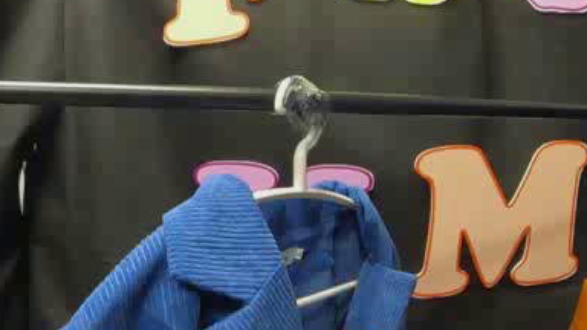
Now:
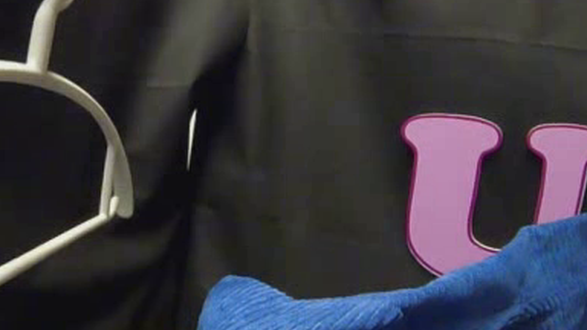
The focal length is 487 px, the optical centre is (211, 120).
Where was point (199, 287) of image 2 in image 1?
[41, 312]
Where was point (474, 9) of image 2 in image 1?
[252, 71]
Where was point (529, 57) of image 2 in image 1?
hidden
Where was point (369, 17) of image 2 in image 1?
[163, 78]
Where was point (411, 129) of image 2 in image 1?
[202, 175]
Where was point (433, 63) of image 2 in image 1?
[216, 117]
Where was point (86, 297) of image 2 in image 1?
out of view
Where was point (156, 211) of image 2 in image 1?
out of view
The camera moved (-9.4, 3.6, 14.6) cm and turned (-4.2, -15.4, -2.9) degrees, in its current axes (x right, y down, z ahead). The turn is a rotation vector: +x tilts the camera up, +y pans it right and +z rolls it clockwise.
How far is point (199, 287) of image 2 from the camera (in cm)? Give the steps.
In image 1: (41, 312)
Lens distortion: too large to triangulate
Depth ≈ 83.6 cm
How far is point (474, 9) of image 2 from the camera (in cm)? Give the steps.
In image 1: (252, 71)
Lens distortion: too large to triangulate
Depth ≈ 64.7 cm
